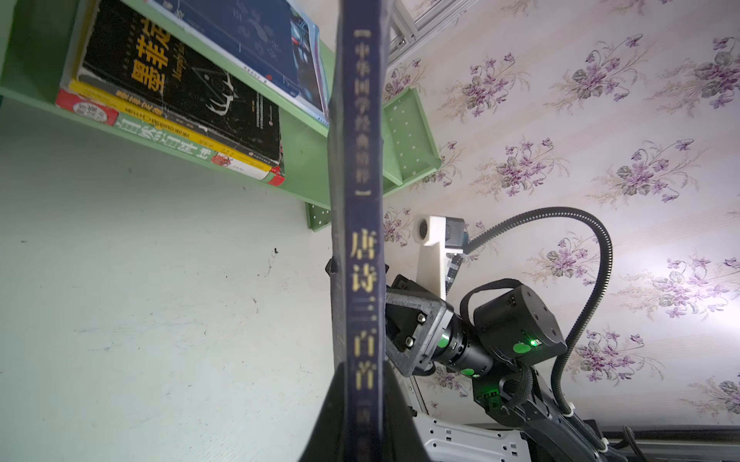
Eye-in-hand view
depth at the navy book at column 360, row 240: 0.067 m
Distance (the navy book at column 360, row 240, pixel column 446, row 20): 0.802 m
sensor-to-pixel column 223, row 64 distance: 0.244 m
